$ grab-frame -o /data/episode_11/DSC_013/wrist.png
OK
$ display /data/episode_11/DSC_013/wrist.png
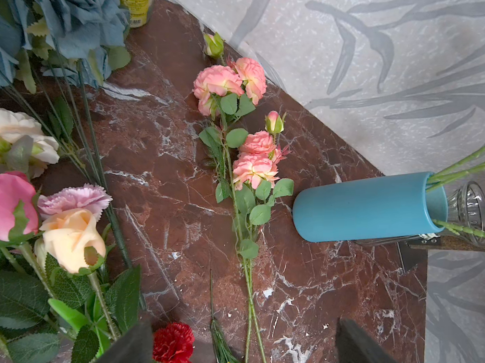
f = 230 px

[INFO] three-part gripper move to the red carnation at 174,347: Left by 8.1 cm, down by 17.6 cm and forward by 10.5 cm.
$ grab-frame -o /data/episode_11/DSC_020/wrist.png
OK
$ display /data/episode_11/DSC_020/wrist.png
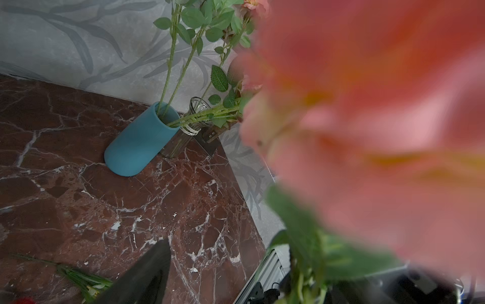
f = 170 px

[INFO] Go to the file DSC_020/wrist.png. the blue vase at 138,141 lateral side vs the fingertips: Left.
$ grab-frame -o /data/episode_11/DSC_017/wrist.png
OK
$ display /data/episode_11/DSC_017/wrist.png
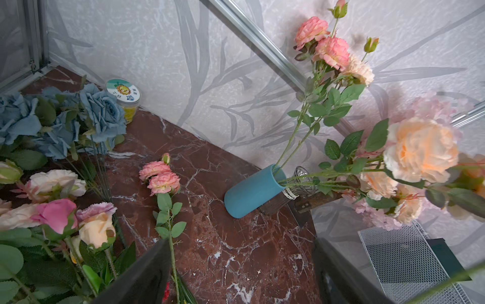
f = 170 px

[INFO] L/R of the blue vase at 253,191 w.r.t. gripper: Right.
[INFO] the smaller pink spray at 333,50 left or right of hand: Right.
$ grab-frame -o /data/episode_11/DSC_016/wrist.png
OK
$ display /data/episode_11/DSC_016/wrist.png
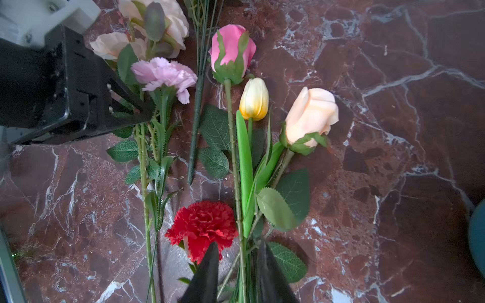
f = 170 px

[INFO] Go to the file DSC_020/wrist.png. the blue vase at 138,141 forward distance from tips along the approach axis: 29.2 cm.
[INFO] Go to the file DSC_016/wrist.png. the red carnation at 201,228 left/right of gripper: Left.
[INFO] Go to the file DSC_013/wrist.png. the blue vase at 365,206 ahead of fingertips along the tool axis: 22.5 cm.
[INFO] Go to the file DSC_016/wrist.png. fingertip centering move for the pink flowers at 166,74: Left by 7.5 cm and up by 7.7 cm.
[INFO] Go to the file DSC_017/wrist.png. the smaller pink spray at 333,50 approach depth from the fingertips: 34.1 cm.
